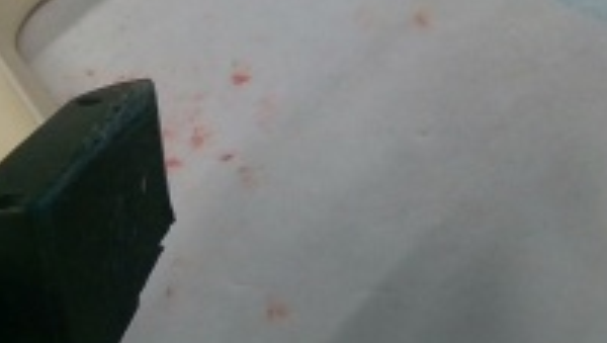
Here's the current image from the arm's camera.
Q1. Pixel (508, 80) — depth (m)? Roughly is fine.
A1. It's 0.14 m away.

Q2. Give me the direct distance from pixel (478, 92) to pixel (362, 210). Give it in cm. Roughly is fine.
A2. Straight line: 4 cm.

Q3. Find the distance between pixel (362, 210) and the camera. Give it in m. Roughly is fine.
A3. Maybe 0.14 m.

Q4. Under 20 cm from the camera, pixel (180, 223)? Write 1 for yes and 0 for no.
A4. 1

